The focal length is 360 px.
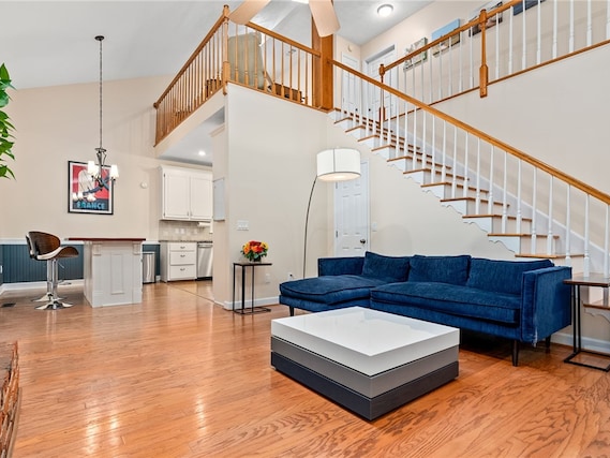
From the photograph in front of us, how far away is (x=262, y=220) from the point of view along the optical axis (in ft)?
16.3

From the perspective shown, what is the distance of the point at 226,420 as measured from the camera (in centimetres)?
186

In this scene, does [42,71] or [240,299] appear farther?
[42,71]

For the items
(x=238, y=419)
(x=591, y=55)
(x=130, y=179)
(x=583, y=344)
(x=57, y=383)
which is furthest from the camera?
(x=130, y=179)

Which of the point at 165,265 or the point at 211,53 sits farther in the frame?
the point at 165,265

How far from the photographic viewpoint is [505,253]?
3.75 m

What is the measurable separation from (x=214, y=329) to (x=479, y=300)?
2.50 metres

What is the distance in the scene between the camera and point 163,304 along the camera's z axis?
5.04 metres

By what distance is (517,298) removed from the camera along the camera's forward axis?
110 inches

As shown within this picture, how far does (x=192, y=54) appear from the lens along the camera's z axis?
652 centimetres

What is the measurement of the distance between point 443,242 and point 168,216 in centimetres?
559

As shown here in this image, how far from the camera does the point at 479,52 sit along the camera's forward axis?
17.7ft

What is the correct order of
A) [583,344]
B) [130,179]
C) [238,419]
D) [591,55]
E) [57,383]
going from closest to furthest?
[238,419]
[57,383]
[583,344]
[591,55]
[130,179]

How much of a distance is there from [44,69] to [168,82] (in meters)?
2.66

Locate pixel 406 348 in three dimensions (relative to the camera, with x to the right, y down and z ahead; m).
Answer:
(0.58, 0.68, 2.07)

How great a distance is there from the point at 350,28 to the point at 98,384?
24.5 feet

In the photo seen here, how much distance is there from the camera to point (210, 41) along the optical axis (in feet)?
18.3

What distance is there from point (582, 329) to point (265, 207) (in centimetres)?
367

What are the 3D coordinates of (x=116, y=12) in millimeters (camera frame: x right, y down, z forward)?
(-2490, -2854, 4603)

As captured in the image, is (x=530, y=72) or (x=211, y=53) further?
(x=211, y=53)

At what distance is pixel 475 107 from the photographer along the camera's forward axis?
194 inches

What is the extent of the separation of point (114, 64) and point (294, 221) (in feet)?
14.8

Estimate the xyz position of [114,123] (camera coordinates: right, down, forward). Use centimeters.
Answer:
(-394, -217, 721)
